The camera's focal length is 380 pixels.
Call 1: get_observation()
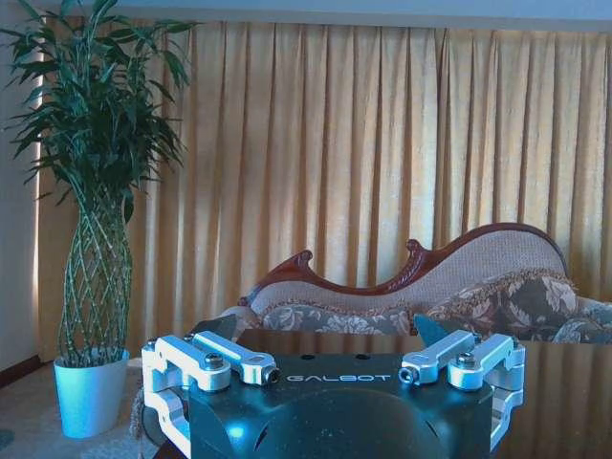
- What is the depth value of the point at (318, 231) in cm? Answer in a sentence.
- Measured from the camera, the point at (318, 231) is 251 centimeters away.
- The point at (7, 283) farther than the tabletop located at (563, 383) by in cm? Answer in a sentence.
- Seen from the camera, the point at (7, 283) lies further off than the tabletop located at (563, 383) by about 170 centimeters.
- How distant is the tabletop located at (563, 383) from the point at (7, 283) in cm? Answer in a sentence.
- distance from the point at (7, 283) to the tabletop located at (563, 383) is roughly 280 centimeters
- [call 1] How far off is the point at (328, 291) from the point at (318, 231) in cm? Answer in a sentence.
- The Euclidean distance from the point at (318, 231) to the point at (328, 291) measures 64 centimeters.
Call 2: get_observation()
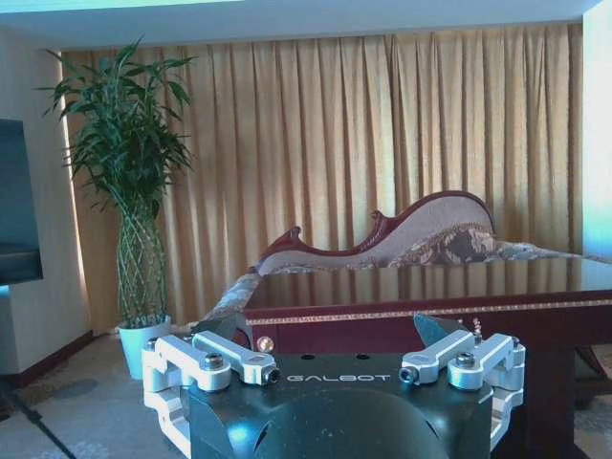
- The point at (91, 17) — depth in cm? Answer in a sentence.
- The distance from the camera to the point at (91, 17) comes out to 231 centimeters.
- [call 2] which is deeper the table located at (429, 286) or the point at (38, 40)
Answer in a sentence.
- Out of the table located at (429, 286) and the point at (38, 40), the one further from the camera is the point at (38, 40).
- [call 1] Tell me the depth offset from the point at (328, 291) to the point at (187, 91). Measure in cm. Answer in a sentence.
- The depth of the point at (187, 91) minus the depth of the point at (328, 291) comes out to 54 centimeters.
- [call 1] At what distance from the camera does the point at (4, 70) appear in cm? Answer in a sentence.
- The picture puts the point at (4, 70) at a depth of 218 centimeters.
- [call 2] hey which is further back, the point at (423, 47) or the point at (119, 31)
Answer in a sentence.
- Looking at the point at (423, 47) and the point at (119, 31), the one further back is the point at (423, 47).
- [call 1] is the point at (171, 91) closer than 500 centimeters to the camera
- yep
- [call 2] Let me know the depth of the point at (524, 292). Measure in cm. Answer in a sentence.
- The point at (524, 292) sits 101 centimeters from the camera.
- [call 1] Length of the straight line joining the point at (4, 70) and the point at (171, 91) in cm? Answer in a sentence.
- Measured in 3D, the distance from the point at (4, 70) to the point at (171, 91) is 92 centimeters.
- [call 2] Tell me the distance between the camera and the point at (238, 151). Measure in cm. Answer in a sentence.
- From where the picture was taken, the point at (238, 151) is about 307 centimeters away.
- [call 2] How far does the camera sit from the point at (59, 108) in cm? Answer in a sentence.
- From the lens, the point at (59, 108) is about 291 centimeters away.
